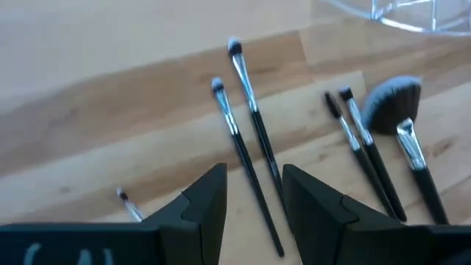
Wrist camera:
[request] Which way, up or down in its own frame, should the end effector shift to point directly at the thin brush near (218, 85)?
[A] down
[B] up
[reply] [B]
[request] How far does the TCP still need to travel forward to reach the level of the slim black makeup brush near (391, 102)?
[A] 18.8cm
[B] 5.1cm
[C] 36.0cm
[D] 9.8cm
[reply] [D]
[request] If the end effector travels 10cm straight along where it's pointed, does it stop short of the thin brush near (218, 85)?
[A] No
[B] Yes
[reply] [A]
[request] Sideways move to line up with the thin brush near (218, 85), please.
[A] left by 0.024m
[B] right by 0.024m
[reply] [A]
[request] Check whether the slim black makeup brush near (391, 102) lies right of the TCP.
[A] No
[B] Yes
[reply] [B]
